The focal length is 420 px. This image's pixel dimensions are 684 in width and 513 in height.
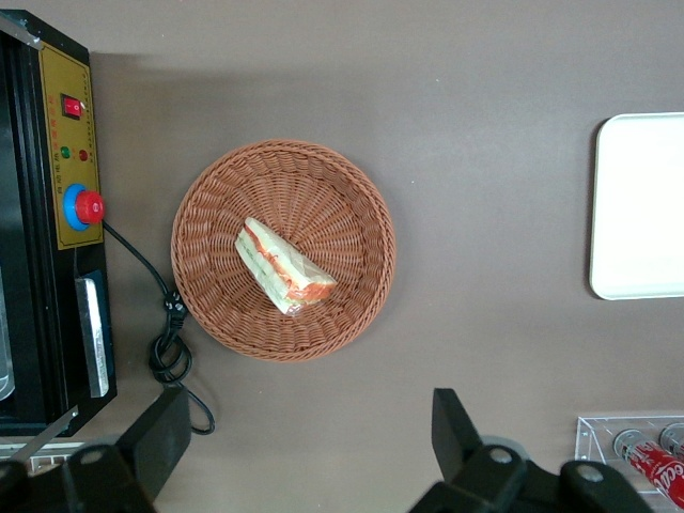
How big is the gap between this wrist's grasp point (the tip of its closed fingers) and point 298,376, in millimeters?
481

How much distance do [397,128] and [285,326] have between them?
0.32 meters

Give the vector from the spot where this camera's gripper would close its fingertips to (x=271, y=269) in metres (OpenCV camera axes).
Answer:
(-0.076, -0.043, 0.339)

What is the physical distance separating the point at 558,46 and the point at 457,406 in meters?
0.61

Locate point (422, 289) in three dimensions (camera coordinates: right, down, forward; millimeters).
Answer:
(115, 40, 612)

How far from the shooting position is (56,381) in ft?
1.53

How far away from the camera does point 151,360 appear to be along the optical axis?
0.60 metres

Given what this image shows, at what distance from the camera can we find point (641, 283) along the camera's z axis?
61.8cm

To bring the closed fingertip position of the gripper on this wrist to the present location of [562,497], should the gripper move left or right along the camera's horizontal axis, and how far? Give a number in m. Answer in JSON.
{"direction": "right", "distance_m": 0.062}

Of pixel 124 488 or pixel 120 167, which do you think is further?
pixel 120 167

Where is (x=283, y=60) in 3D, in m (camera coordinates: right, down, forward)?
(-0.083, -0.274, 0.562)

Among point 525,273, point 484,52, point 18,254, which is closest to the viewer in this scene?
point 18,254

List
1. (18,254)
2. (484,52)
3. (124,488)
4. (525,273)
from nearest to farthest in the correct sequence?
(124,488), (18,254), (484,52), (525,273)

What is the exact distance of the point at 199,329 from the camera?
2.003 feet

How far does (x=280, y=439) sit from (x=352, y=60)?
567 millimetres

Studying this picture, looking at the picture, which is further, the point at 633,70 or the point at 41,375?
the point at 633,70

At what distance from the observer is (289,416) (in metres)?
0.63

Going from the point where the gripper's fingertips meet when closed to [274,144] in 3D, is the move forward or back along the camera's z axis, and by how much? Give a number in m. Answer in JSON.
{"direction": "forward", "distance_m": 0.358}

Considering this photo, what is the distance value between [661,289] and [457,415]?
2.177ft

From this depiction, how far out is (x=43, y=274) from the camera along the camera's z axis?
449 mm

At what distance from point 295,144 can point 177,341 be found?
1.087 ft

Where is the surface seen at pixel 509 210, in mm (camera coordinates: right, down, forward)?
(238, -75, 599)

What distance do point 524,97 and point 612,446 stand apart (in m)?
0.56

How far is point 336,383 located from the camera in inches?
24.76

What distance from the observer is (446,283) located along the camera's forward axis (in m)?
0.61

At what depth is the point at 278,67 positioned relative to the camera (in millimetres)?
563

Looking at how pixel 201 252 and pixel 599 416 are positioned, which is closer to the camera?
pixel 201 252
